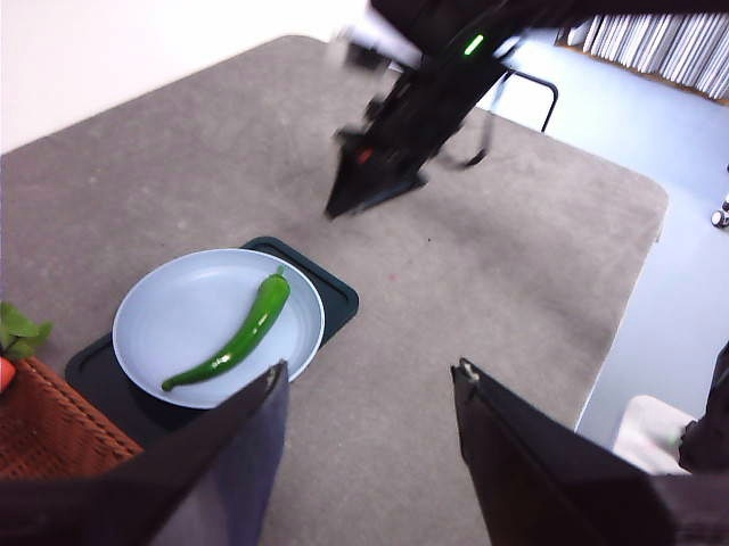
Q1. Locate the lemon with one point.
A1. I can't tell, because I don't see any lemon.

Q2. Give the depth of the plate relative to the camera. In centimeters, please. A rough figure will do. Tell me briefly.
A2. About 56 cm.

